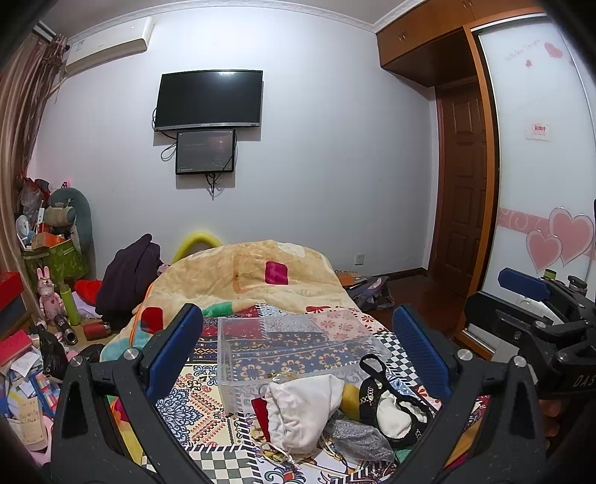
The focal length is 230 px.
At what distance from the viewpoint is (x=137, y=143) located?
1192 mm

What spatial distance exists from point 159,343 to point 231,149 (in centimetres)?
147.6

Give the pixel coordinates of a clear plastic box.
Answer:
(294, 350)

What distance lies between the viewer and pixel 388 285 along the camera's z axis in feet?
6.634

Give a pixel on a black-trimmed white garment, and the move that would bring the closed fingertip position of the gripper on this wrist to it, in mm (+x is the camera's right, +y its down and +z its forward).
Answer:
(391, 406), offset (122, 182, 92)

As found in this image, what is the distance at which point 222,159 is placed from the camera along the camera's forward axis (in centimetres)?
135.3

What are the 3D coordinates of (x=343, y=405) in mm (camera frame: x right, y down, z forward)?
(57, 212, 235)

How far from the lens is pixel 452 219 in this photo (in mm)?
1808

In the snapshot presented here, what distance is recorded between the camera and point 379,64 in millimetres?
1562

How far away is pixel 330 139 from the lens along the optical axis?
1.613 m

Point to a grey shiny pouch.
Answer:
[358,439]

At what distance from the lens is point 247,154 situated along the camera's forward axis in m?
1.465

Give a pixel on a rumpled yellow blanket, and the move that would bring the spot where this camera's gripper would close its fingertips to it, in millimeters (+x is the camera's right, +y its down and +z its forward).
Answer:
(253, 276), offset (-155, 88, 650)

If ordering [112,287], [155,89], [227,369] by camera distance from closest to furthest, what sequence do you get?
[227,369] < [112,287] < [155,89]

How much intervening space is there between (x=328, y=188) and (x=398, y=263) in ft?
3.510

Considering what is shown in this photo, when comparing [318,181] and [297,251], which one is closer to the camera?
[297,251]

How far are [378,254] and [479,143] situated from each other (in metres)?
1.411

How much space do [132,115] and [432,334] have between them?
1.861 meters

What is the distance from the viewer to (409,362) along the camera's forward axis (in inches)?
14.51

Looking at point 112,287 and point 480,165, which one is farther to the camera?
point 480,165

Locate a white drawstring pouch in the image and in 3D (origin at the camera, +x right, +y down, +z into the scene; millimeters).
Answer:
(306, 408), at (8, 190, 209)

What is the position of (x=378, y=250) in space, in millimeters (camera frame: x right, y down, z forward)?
(725, 89, 1999)
